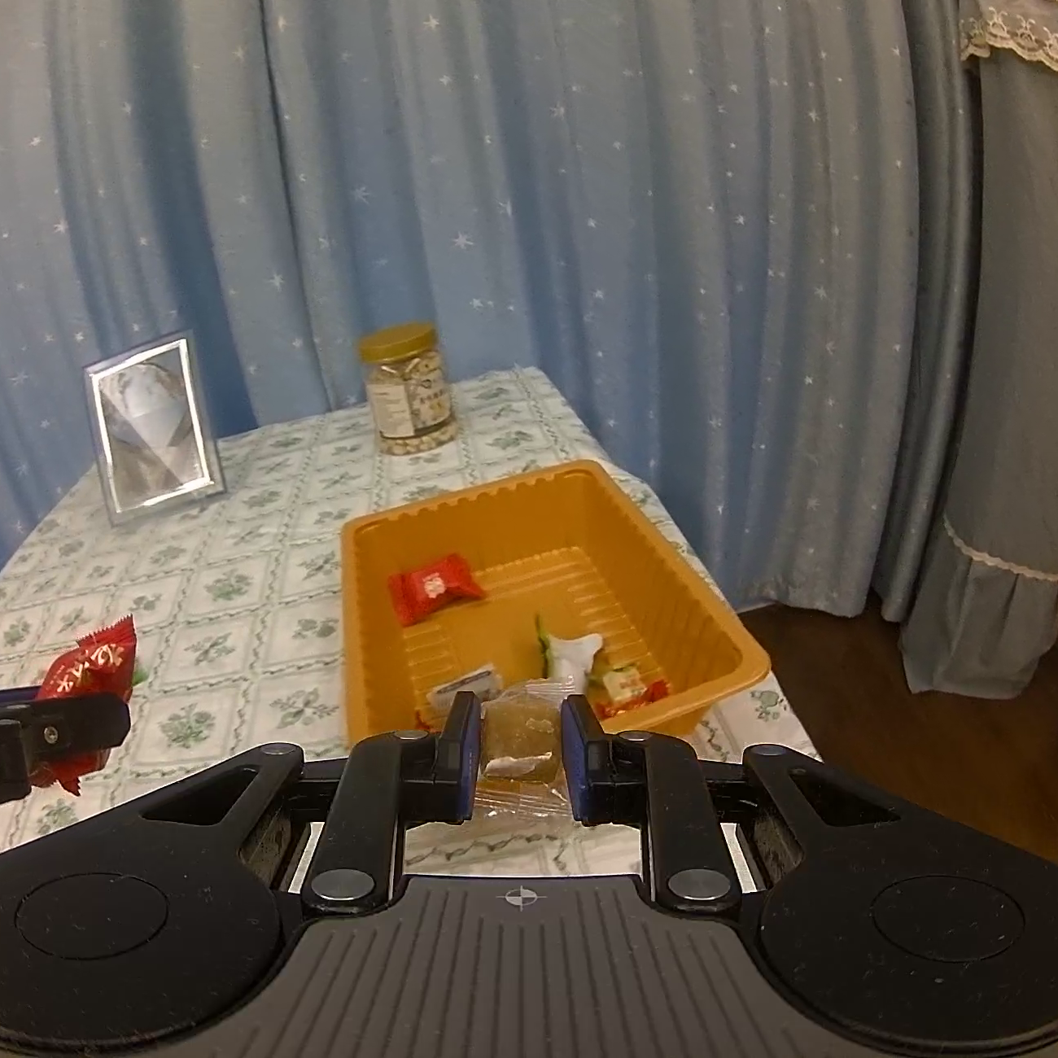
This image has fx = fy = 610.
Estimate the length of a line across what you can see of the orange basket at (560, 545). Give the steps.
True size ≈ 23.4 cm
Edge pixels: (343, 605), (717, 595)
Size in pixels = √((717 - 343)² + (605 - 595)²) = 374 px
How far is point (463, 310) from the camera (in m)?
0.892
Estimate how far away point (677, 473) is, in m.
1.153
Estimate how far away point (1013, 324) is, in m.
0.738
